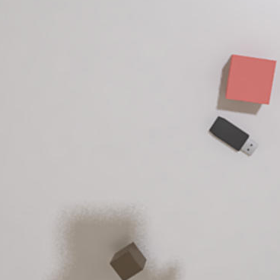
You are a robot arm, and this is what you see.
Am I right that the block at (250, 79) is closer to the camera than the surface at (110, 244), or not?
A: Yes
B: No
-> A
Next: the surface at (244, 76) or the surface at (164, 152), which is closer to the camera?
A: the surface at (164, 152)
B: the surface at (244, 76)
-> B
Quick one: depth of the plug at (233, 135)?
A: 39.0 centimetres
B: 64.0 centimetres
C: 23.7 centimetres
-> A
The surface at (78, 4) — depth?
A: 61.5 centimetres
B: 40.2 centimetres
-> B
